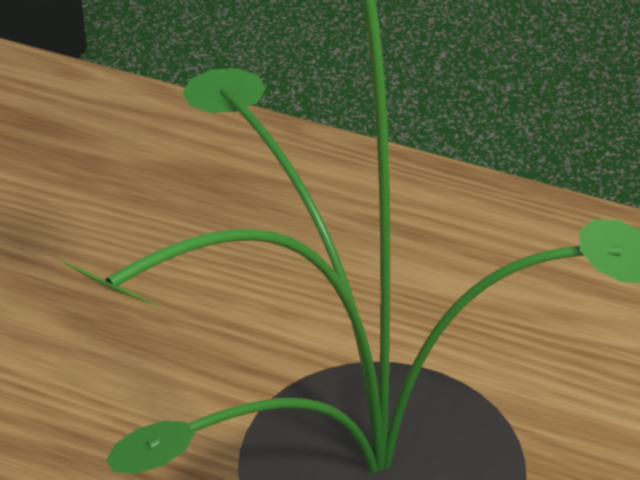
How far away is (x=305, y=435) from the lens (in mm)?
685

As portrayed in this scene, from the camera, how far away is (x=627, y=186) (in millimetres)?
1949

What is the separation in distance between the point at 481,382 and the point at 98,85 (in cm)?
36.8

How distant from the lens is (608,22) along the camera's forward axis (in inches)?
87.64

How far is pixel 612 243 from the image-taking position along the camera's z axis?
57.7 cm

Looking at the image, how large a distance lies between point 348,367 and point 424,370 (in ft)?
0.114

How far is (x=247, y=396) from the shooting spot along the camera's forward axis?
0.854m

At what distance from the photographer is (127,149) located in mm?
1018

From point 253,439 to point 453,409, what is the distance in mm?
90

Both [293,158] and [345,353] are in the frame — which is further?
[293,158]

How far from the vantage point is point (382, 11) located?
2244 millimetres

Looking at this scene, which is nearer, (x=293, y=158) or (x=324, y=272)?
(x=324, y=272)

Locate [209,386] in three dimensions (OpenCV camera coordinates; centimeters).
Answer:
(-6.1, 8.0, 86.0)

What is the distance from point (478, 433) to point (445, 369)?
0.605 ft

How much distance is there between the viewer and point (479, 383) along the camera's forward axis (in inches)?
33.97

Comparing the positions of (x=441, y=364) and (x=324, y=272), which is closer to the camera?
(x=324, y=272)

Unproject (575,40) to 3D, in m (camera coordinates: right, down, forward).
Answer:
(0.358, -0.279, 2.191)

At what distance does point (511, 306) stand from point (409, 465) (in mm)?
254

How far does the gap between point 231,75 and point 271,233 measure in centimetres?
15.7

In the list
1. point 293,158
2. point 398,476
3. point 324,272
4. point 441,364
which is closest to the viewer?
point 324,272

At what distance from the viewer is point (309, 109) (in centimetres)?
206.6

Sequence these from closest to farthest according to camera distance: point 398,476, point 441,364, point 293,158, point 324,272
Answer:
point 324,272 → point 398,476 → point 441,364 → point 293,158

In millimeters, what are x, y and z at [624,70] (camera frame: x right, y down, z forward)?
(416, -232, 2137)
